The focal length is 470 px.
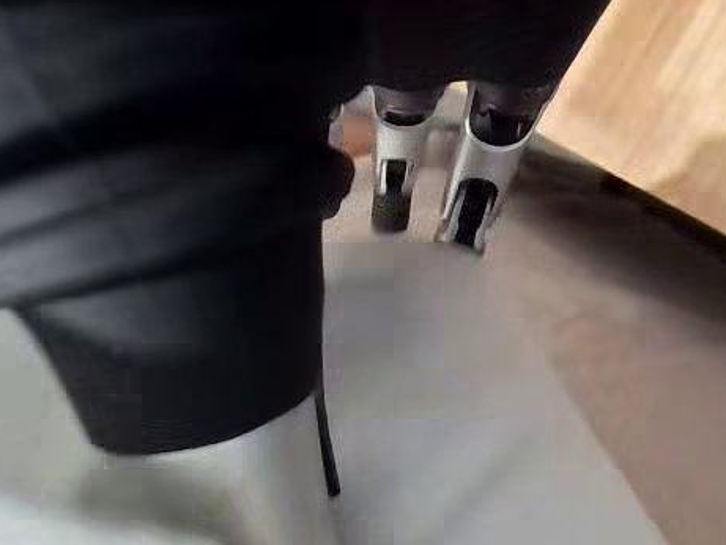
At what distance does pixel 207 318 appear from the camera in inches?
2.11

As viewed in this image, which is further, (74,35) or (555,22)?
(555,22)

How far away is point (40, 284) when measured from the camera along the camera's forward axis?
0.162 feet

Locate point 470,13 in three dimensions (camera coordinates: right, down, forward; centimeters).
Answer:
(1.6, -3.8, 7.5)

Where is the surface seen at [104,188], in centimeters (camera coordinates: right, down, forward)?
(-2.6, -0.9, 4.7)

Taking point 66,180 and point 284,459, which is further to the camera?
point 284,459

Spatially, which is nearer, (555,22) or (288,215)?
(288,215)

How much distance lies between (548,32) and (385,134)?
0.242 ft

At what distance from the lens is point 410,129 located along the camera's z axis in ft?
0.489

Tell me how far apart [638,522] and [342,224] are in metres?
0.180

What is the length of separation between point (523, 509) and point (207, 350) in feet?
0.313

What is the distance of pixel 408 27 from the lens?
0.073 meters

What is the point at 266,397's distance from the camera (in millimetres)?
61

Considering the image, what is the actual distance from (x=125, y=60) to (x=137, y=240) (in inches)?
0.66

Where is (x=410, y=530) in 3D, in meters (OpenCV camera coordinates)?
(0.011, 0.059, 0.105)

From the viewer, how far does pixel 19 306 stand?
5.1cm

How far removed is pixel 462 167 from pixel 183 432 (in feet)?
0.398

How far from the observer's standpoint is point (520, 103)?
0.127 metres

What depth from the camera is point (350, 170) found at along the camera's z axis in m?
0.070

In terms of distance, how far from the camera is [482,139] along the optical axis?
14.2cm

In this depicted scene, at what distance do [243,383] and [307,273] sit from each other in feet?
0.054
